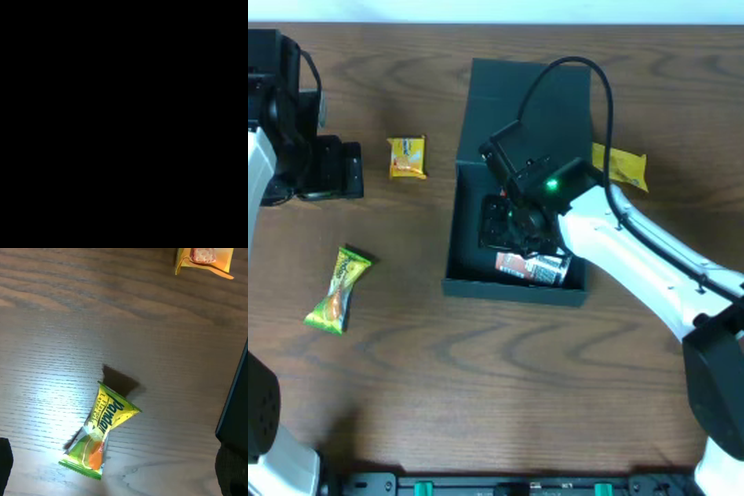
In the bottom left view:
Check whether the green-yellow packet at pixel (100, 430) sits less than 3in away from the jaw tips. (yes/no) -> no
